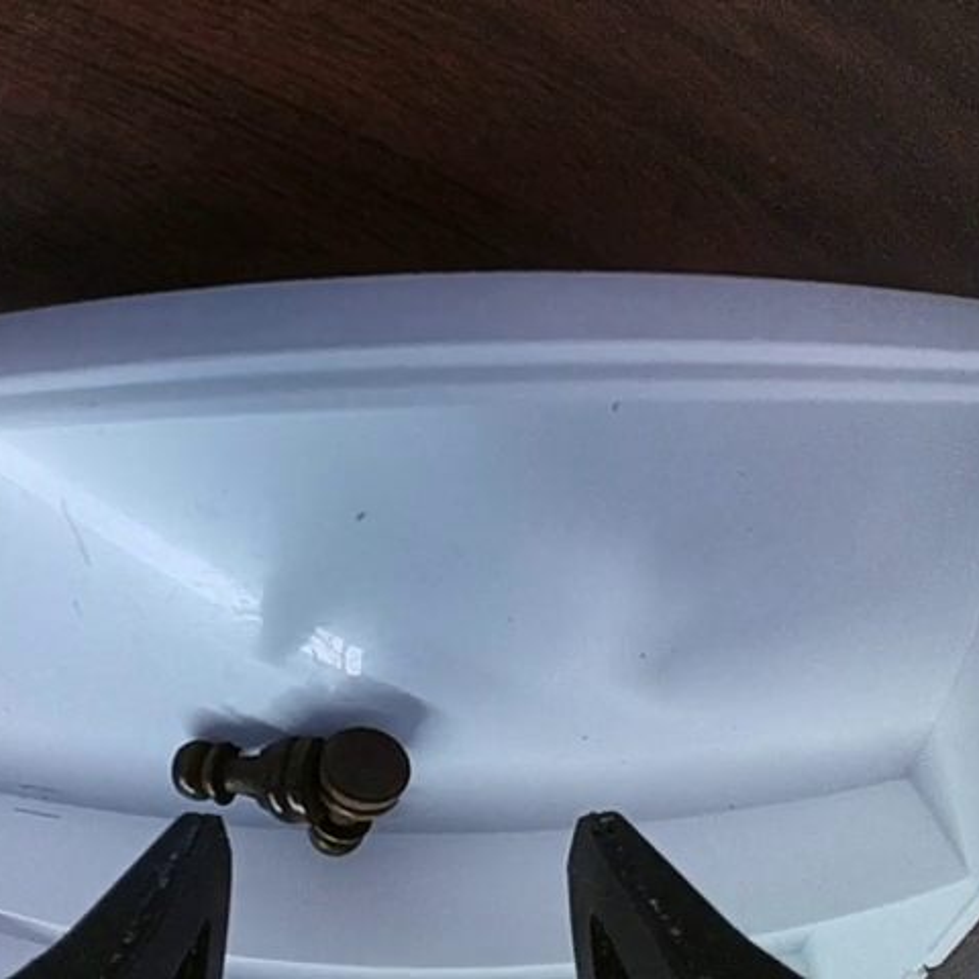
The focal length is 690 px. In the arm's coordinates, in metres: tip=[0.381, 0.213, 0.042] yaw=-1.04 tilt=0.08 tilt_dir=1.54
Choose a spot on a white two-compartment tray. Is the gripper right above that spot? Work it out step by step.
White two-compartment tray: pixel (655, 549)
Spot straight below the gripper: (402, 800)
Gap right in the image ~ 0.038 m
Gap up in the image ~ 0.038 m
Image right, in the arm's axes = (cos(yaw), sin(yaw)) = (cos(-1.04), sin(-1.04)) = (0.506, -0.862)
Image up, in the arm's axes = (-sin(yaw), cos(yaw)) = (0.862, 0.506)
Move = gap right * image right + gap up * image up = 0.038 * (0.506, -0.862) + 0.038 * (0.862, 0.506) = (0.052, -0.014) m
Target = tip + move = (0.381, 0.213) + (0.052, -0.014) = (0.433, 0.199) m
Length of the move = sqrt(0.052**2 + (-0.014)**2) = 0.054 m
Lined up (within 0.02 m)? 0.054 >= 0.02, so no
